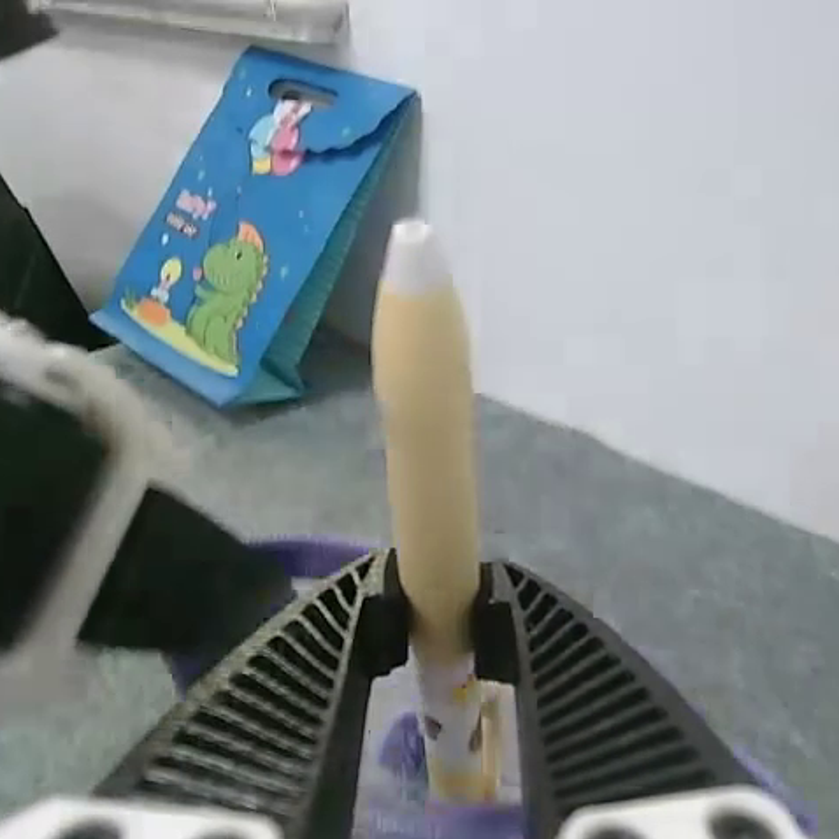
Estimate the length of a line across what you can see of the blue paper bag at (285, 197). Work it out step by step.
Real size ~ 26.5 cm
Edge pixels: (182, 383), (355, 72)
Size in the image = sqrt((355 - 182)**2 + (383 - 72)**2) = 356 px
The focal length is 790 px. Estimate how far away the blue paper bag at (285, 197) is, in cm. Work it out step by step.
Depth = focal length * real size / size in the image = 790 * 26.5 / 356 = 58.8 cm
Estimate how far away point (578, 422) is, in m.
0.59
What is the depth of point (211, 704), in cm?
8.5
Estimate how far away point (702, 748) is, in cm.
8.2
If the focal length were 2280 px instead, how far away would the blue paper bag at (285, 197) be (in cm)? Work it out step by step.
Depth = focal length * real size / size in the image = 2280 * 26.5 / 356 = 169.7 cm
